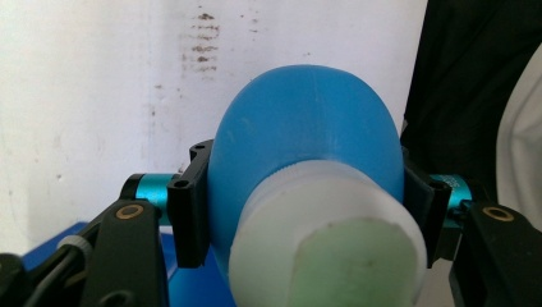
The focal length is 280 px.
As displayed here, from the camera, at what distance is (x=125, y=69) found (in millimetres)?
320

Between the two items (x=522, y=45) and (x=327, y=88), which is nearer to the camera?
(x=327, y=88)

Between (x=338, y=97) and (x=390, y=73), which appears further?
(x=390, y=73)

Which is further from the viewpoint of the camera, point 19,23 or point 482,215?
point 19,23

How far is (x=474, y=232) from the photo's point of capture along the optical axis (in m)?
0.07

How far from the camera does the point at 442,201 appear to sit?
7.8cm

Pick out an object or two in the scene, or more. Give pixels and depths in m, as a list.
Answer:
- blue bottle (307,128): 0.079 m
- white cap (320,255): 0.052 m

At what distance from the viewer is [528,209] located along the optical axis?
31.5cm

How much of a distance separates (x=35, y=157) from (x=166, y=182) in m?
0.37

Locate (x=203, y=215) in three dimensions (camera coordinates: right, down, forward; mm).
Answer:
(-21, 19, 86)

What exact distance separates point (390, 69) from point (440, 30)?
0.09 m

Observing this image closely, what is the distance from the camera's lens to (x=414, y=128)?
14.46 inches

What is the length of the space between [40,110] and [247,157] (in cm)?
37.3

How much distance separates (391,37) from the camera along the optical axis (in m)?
0.31

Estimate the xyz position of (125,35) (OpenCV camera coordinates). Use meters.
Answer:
(-0.165, -0.134, 0.312)

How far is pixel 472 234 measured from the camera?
68 millimetres

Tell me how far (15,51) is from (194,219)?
38.5 centimetres

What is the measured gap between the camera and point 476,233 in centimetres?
6.6
